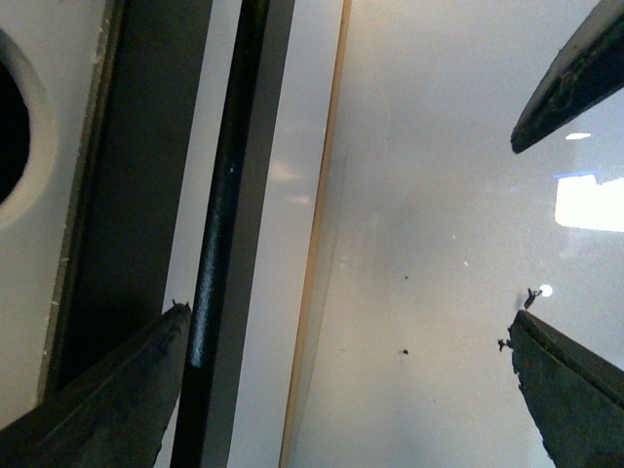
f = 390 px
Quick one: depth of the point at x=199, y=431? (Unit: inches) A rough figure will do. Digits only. 3
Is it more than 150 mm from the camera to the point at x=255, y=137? No.
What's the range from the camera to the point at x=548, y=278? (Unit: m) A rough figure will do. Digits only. 0.21
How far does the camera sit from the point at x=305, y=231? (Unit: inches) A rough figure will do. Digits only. 9
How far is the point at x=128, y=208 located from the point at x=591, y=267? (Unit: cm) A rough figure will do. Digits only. 23
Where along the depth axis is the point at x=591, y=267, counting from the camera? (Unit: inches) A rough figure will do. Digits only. 8
